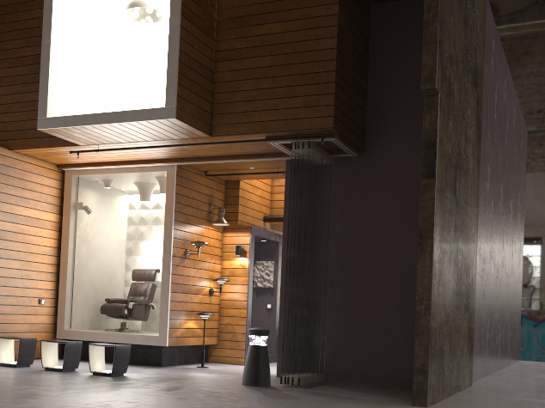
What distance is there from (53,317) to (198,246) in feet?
8.52

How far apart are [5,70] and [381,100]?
5.41 meters

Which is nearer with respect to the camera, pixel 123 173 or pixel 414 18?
pixel 414 18

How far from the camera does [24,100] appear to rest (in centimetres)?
1093

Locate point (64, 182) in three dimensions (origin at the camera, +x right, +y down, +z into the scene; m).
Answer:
(-3.30, -0.35, 12.02)

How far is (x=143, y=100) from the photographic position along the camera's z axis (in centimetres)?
1110

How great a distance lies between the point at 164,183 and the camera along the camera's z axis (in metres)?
11.8

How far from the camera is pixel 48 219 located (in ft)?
38.3

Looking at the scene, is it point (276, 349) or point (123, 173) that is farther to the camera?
point (276, 349)

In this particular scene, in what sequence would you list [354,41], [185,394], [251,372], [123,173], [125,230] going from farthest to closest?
[125,230]
[123,173]
[354,41]
[251,372]
[185,394]

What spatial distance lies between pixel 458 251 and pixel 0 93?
683 cm

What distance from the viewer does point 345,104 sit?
9642mm

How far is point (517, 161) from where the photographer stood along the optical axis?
57.3ft

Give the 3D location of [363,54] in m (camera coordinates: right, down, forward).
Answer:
(1.17, -1.93, 10.33)

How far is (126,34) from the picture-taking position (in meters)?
11.4

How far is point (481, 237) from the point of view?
39.0 ft

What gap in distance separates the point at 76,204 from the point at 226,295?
9.38 feet

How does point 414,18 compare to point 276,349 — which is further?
point 276,349

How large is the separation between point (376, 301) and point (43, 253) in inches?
203

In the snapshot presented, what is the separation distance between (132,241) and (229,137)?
14.3ft

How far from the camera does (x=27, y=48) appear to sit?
11.0m

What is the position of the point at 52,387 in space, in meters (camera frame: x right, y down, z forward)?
(-2.27, 1.89, 7.56)

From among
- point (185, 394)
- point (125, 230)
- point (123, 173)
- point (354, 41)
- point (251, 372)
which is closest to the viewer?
point (185, 394)
